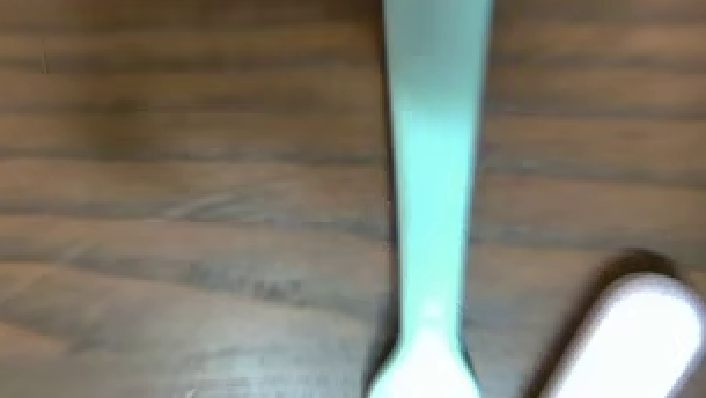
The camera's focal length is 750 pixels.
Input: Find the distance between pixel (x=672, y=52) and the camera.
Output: Its depth is about 16.1 centimetres.
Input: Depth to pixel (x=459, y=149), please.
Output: Depth: 15.7 centimetres.
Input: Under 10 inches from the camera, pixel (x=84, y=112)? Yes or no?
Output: yes
